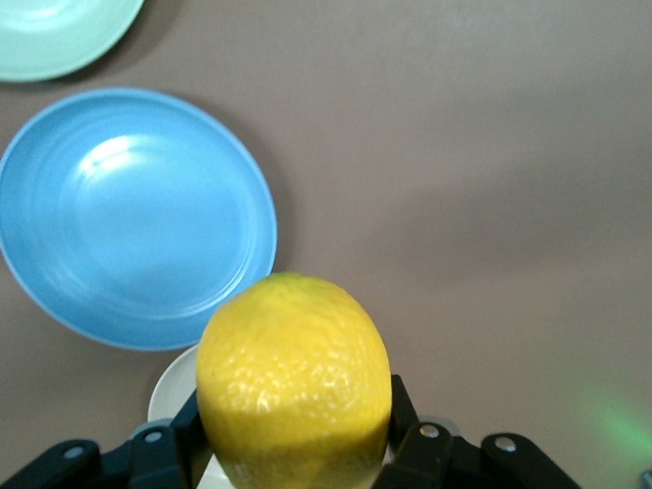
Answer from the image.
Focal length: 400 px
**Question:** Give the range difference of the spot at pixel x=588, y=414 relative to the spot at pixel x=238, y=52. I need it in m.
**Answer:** 0.121

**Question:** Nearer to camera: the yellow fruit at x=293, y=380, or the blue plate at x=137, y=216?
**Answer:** yellow fruit

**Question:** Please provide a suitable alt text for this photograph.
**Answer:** A robotic gripper grasps a lemon above a plain surface with several round plates.

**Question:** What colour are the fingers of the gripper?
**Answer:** Black

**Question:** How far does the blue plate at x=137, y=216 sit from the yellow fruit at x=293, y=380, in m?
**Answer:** 0.264

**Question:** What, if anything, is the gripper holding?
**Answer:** The gripper is holding a lemon between its black fingers.

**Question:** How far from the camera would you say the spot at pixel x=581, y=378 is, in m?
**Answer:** 0.392

